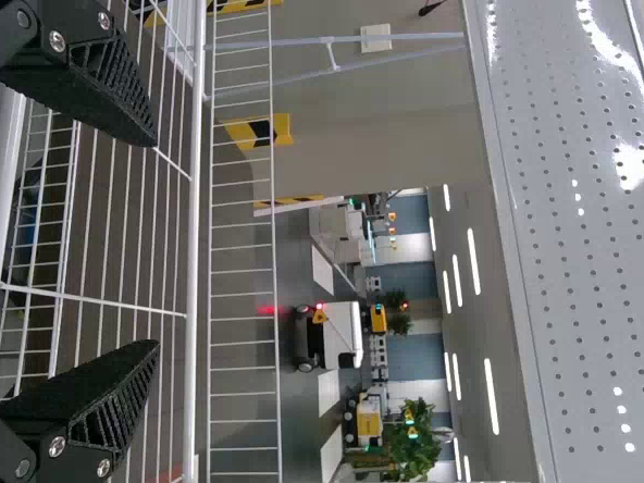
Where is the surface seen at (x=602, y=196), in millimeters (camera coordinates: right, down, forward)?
(291, -47, 441)

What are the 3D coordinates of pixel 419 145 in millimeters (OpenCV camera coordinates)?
(417, -414, 1834)

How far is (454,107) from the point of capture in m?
1.566

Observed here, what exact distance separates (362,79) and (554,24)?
1235 millimetres

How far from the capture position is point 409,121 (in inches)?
64.87

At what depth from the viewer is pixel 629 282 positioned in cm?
41.7

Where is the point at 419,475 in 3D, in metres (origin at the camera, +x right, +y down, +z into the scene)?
(1.776, 4.292, 7.764)

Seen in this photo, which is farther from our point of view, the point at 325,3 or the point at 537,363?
the point at 325,3

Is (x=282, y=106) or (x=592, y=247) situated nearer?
(x=592, y=247)

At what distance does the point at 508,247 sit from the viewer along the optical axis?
0.441 meters

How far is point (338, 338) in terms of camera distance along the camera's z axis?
474.2 cm

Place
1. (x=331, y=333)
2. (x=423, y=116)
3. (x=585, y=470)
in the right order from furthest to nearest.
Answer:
(x=331, y=333)
(x=423, y=116)
(x=585, y=470)

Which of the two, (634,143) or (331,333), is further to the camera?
(331,333)

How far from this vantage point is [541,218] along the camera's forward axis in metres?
0.444

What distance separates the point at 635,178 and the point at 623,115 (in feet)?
0.241

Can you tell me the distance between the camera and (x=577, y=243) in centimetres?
43.3

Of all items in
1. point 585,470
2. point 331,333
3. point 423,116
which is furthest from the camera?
point 331,333

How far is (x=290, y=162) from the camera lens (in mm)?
1938

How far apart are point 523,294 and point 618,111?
23.1cm

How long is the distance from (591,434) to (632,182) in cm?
25.6

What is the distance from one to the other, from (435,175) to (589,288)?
5.871 feet

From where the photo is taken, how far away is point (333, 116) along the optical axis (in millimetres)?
1649

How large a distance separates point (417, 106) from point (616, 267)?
128.6 centimetres
